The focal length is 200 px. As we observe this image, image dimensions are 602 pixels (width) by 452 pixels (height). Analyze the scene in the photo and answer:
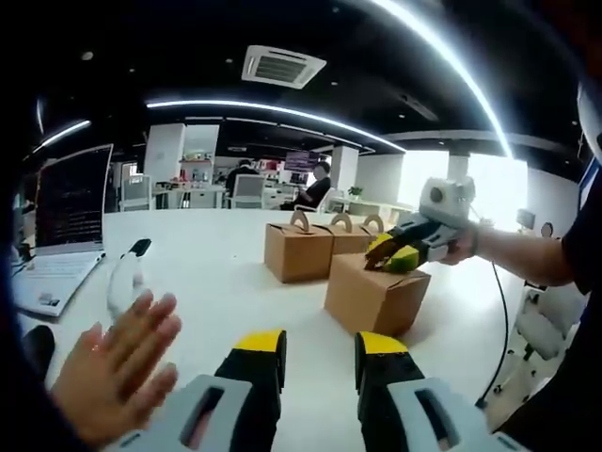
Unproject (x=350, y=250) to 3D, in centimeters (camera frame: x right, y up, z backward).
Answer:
(6.7, -1.4, -39.1)

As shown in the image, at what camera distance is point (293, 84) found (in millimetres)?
2113

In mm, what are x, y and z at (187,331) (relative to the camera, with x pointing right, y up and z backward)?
(-148, -102, -176)

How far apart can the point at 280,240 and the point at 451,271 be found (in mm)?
498

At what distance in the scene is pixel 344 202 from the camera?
444.9 centimetres

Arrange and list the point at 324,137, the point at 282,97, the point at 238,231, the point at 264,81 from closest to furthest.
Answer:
1. the point at 238,231
2. the point at 264,81
3. the point at 282,97
4. the point at 324,137

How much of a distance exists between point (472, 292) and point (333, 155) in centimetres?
572.1

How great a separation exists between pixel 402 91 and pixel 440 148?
226.1 cm

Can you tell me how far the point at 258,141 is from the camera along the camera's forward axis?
5.136 metres

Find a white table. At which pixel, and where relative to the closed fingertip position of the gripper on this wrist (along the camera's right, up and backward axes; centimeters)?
(216, 282), offset (-16.2, -1.6, -17.0)

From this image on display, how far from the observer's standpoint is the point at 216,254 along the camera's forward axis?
40.5 cm

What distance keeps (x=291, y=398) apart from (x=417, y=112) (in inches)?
159.66

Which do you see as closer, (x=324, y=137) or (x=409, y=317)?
(x=409, y=317)

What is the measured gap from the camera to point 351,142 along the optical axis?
5.007 m

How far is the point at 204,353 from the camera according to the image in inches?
6.12

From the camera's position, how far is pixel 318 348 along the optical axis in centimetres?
19.7

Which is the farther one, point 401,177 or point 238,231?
point 401,177

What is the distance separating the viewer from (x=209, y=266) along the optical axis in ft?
1.126
